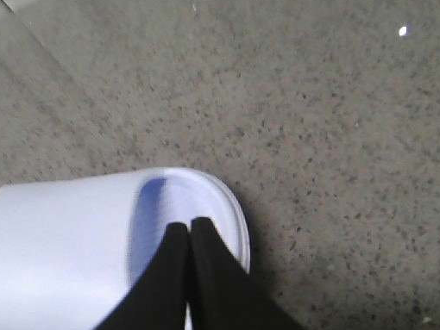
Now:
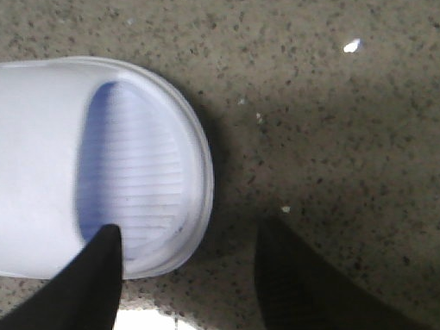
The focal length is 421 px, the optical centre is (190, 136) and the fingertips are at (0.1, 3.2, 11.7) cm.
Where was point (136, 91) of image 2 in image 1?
[182, 183]
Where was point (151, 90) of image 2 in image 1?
[190, 175]
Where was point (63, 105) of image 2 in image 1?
[119, 195]
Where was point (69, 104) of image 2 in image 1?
[123, 193]
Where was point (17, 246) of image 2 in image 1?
[78, 307]
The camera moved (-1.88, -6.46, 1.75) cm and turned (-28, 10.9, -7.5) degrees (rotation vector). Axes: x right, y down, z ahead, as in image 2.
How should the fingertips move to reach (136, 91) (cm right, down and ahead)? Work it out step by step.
Same point in image 1: (182, 183)
Lens distortion: small
Corrected for the turn = (182, 183) rotated by (28, -10.9, 7.5) degrees = (104, -40)
Disparity in y = -40 - 91 = -131 px
Pixels from centre = -40 - 136 = -176 px
Depth = (focal length * move down - pixels from centre * move ahead) / disparity = (421 * (-6.46) - (-176) * 1.75) / (-131) = (-2719.66 - (-308)) / (-131) = -2411.66 / (-131) = 18.4 cm
Right of the camera = (x - centre x) * depth / focal length = (136 - 190) * 18.4 / 421 = -2.4 cm
Down from the camera = (y - centre y) * depth / focal length = (91 - 136) * 18.4 / 421 = -2.0 cm
From the fingertips = (right, down, depth) - fingertips = (-2.4, -2.0, 18.4) - (0.1, 3.2, 11.7) = (-2.5, -5.2, 6.7) cm
Between the fingers? no
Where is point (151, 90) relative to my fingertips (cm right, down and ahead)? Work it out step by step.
Same point in image 1: (190, 175)
Lens distortion: small
Corrected for the turn = (190, 175) rotated by (28, -10.9, 7.5) degrees = (113, -48)
Disparity in y = -48 - 90 = -138 px
Pixels from centre = -48 - 136 = -184 px
Depth = (focal length * move down - pixels from centre * move ahead) / disparity = (421 * (-6.46) - (-184) * 1.75) / (-138) = (-2719.66 - (-322)) / (-138) = -2397.66 / (-138) = 17.4 cm
Right of the camera = (x - centre x) * depth / focal length = (151 - 190) * 17.4 / 421 = -1.6 cm
Down from the camera = (y - centre y) * depth / focal length = (90 - 136) * 17.4 / 421 = -1.9 cm
From the fingertips = (right, down, depth) - fingertips = (-1.6, -1.9, 17.4) - (0.1, 3.2, 11.7) = (-1.7, -5.1, 5.7) cm
Between the fingers? no
